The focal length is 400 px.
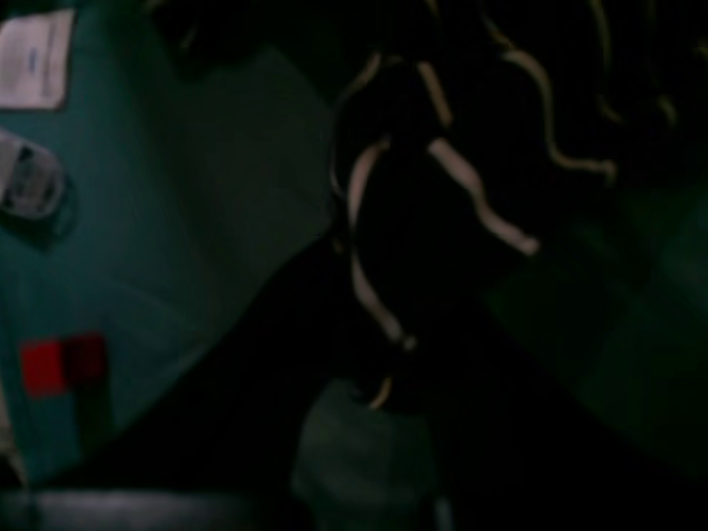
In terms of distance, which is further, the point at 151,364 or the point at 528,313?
the point at 151,364

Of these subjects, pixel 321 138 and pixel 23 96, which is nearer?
pixel 321 138

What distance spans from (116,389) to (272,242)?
149 millimetres

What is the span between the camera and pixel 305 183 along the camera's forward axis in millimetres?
231

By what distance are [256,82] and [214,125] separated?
3.7 cm

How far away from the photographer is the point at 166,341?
259 millimetres

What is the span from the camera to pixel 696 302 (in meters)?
0.165

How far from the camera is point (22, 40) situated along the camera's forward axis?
1.006ft

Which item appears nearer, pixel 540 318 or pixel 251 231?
pixel 540 318

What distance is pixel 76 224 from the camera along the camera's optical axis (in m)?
0.284

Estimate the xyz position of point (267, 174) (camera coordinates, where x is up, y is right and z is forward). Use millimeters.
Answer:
(54, -51, 239)

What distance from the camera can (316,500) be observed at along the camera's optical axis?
8.77 inches

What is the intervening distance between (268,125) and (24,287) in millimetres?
218

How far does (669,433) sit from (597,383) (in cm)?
3.5

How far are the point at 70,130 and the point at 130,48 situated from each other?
0.072m

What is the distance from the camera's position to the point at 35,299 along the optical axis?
0.294 m

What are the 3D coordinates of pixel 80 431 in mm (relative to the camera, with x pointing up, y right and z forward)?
(-113, -185, 279)

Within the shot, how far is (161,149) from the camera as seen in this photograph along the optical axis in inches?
10.34

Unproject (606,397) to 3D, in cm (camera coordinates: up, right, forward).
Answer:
(-6.0, 11.5, 17.6)

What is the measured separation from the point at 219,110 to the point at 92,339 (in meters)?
0.170

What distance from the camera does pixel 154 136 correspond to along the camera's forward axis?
0.265m
